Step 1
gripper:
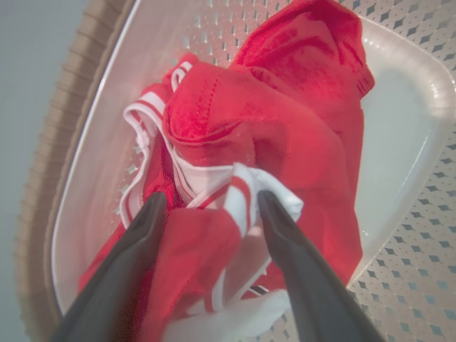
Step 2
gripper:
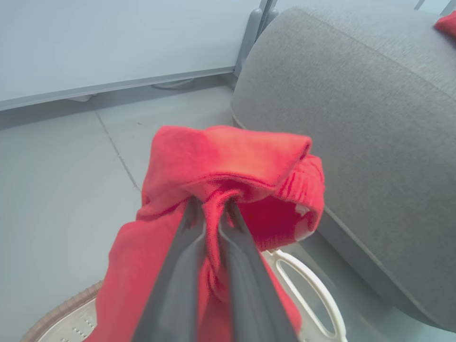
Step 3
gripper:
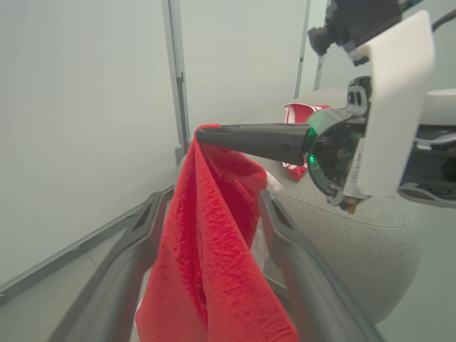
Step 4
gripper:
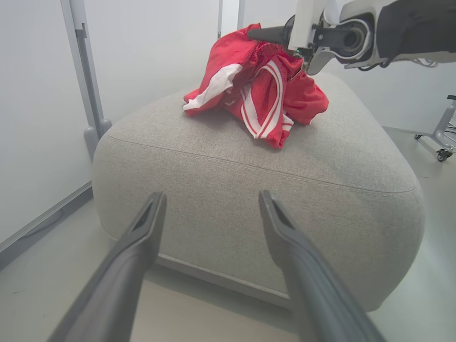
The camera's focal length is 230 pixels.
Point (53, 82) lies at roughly 21.1 inches from the camera.
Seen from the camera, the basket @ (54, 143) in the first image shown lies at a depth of 4.0 inches.
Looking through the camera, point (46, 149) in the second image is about 18.3 inches away.
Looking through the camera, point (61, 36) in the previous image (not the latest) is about 20.7 inches away.
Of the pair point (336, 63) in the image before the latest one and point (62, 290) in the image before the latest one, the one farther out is point (336, 63) in the image before the latest one.
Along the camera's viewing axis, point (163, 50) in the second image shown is 22.1 inches out.
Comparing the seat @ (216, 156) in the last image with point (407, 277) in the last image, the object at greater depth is point (407, 277) in the last image.
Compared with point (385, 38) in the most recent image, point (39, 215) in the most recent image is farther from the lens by 12.8 inches.
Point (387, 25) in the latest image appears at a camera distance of 8.9 inches.
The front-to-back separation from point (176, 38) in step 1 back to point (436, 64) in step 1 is 1.2 inches.
